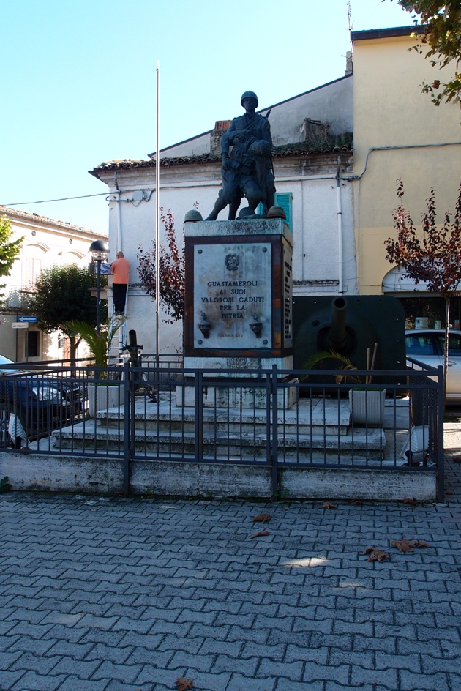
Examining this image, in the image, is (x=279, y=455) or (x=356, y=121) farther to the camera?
(x=356, y=121)

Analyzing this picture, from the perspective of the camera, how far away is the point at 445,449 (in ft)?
27.9

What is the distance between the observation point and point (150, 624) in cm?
353

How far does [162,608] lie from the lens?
373 centimetres

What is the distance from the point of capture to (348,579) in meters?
4.07

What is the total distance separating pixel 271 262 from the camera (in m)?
7.31

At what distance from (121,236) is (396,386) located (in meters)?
15.1

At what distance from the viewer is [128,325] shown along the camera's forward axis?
1904 centimetres

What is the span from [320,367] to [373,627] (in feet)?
20.2

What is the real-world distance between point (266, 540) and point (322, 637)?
1.49 metres

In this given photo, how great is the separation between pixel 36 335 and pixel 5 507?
27.8m

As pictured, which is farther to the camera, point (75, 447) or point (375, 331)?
point (375, 331)

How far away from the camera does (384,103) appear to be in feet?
57.6

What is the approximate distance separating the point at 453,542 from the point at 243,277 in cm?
382

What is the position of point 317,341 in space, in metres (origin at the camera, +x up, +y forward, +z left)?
(0.07, 9.90, -1.37)

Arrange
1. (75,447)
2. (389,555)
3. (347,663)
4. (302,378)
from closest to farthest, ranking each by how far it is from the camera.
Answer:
(347,663) < (389,555) < (75,447) < (302,378)

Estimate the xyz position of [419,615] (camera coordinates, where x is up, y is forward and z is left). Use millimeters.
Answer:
(-1523, 3543, -1066)

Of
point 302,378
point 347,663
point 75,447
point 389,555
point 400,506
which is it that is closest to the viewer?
point 347,663

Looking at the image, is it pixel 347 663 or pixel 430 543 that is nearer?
pixel 347 663

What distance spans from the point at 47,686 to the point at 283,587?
158 centimetres

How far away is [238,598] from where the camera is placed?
3.85m

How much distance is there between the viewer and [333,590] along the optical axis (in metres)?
3.92

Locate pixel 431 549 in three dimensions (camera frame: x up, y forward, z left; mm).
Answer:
(-1479, 4560, -1459)
